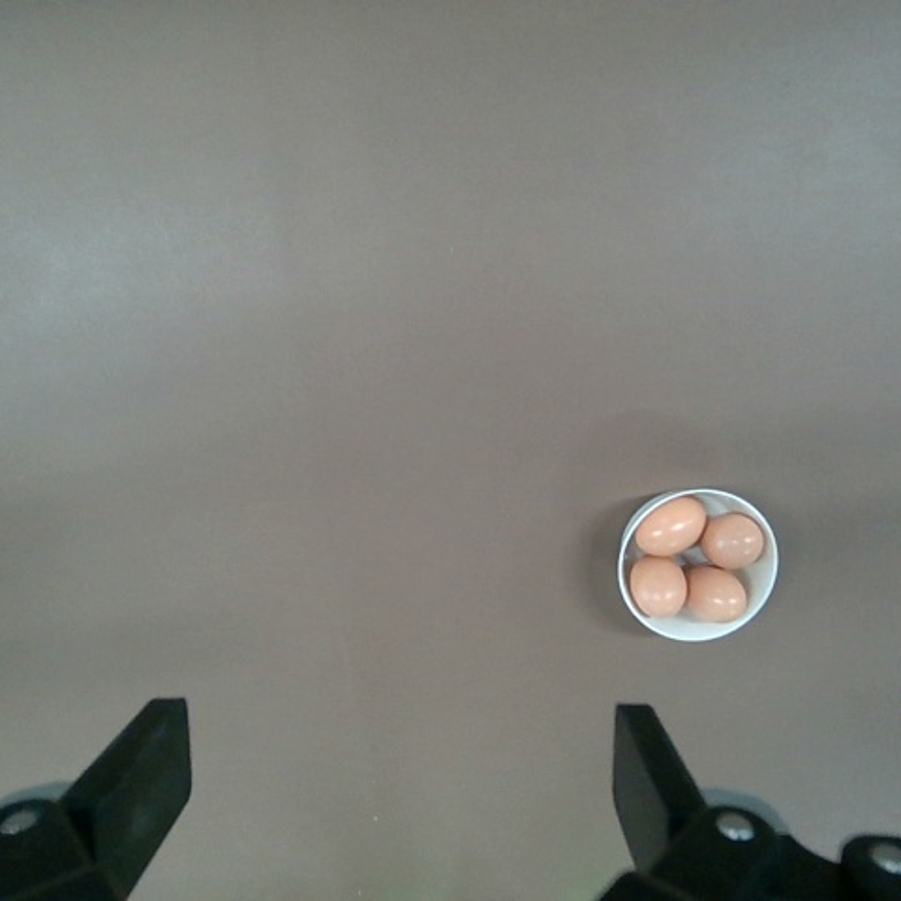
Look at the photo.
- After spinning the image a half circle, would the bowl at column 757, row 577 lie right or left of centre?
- Left
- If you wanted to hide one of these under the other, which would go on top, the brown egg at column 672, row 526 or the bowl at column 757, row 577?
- The bowl
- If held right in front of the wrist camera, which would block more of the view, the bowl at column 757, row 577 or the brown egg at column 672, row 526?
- The bowl
